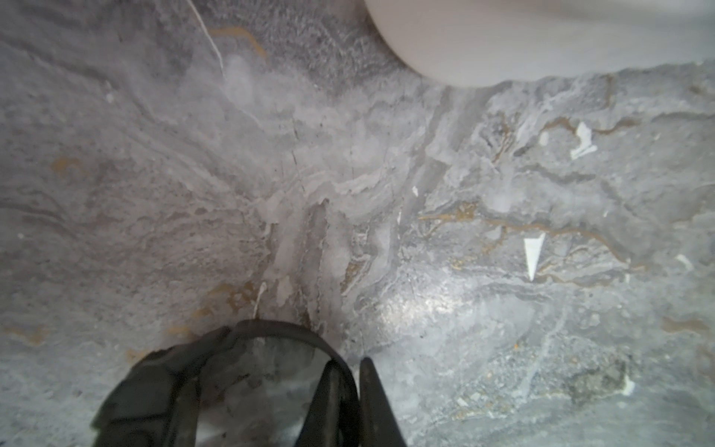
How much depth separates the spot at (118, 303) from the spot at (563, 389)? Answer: approx. 3.0 centimeters
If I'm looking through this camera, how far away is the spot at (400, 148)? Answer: approx. 9.7 centimeters
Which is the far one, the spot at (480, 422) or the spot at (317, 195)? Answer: the spot at (480, 422)
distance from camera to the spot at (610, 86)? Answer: approx. 10.3 centimeters
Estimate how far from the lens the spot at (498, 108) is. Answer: approx. 9.9 centimeters
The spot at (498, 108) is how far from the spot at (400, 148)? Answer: approx. 4.2 centimeters
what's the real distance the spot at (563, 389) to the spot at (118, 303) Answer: approx. 20.0 centimeters
